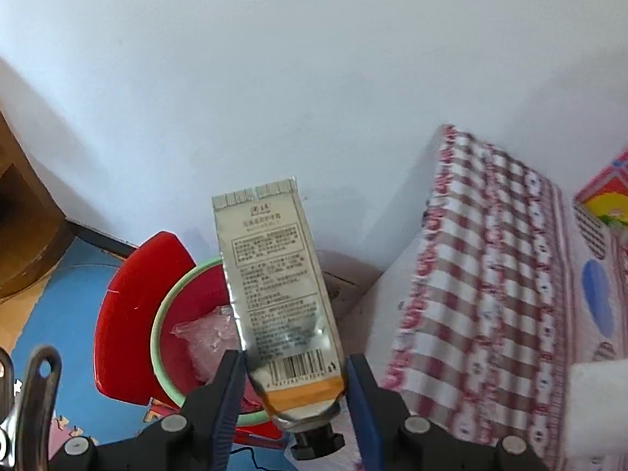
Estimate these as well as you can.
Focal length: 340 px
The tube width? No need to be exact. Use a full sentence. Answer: In reality, the tube is 4 centimeters wide.
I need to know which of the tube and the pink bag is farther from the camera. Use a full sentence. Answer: Measured from the camera, the farther of the tube and the pink bag is the pink bag.
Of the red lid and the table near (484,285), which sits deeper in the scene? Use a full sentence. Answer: Of the red lid and the table, the more distant from the viewpoint is the red lid.
